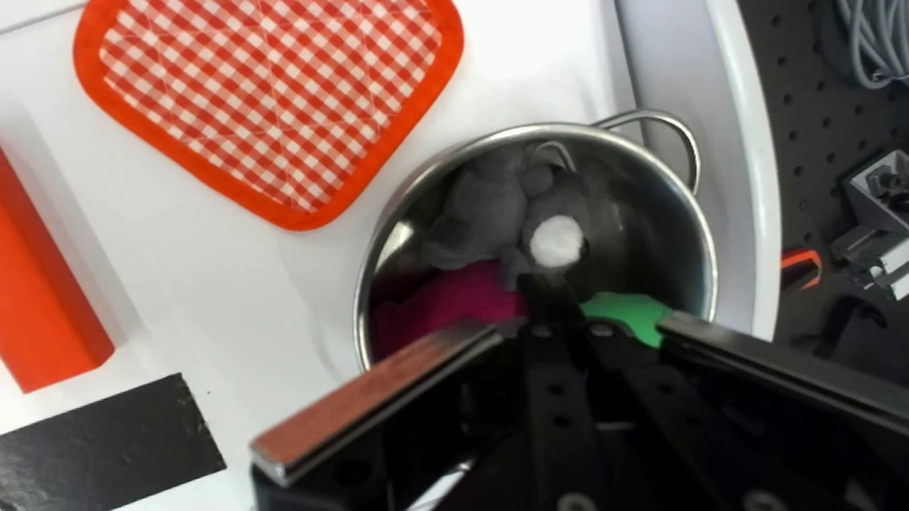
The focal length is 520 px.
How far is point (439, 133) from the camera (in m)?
0.209
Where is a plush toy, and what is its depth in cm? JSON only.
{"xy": [513, 218], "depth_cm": 19.2}
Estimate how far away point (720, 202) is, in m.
0.190
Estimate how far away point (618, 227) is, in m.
0.208
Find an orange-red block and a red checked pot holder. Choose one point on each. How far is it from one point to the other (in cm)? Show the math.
Orange-red block: at (55, 341), depth ≈ 19.0 cm
Red checked pot holder: at (275, 91), depth ≈ 19.3 cm
Offset in the image plane ≈ 12.2 cm
Depth offset = 19.3 - 19.0 = 0.3 cm
Distance = √(offset in the image plane² + depth offset²) = √(12.2² + 0.3²) = 12.2 cm
